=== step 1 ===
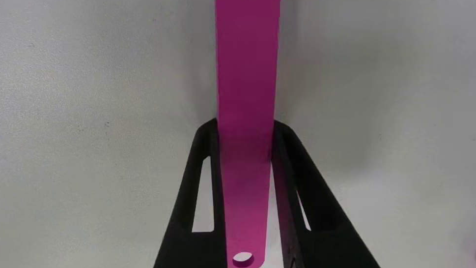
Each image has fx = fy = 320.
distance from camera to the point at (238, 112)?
0.106 m.

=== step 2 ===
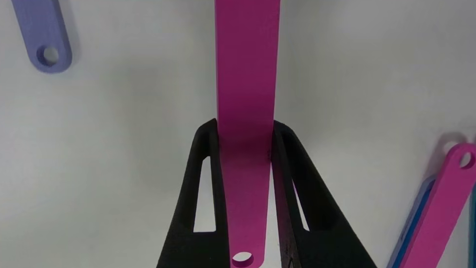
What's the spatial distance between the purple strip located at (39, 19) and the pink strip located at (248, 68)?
0.106 m.

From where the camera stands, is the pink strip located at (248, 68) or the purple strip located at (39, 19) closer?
The pink strip.

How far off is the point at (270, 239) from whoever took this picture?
0.186 m.

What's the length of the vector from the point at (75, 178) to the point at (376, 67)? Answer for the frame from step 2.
0.171 m.

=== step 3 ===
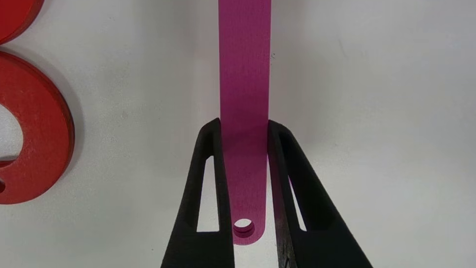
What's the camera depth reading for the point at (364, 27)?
0.148 m.

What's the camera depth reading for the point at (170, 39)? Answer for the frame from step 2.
0.158 m.

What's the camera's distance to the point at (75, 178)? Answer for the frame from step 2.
0.168 m.

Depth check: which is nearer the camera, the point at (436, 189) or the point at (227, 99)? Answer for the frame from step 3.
The point at (227, 99).

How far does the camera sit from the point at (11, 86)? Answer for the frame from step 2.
0.155 m.

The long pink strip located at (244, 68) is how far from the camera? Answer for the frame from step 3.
0.112 m.

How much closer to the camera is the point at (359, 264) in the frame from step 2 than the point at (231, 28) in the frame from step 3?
0.037 m.

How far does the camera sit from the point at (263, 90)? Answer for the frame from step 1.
0.103 m.

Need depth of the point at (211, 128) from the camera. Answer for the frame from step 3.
0.120 m.

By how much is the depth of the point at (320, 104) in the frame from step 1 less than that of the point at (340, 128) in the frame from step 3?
0.040 m.

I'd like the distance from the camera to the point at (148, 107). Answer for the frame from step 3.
0.147 m.

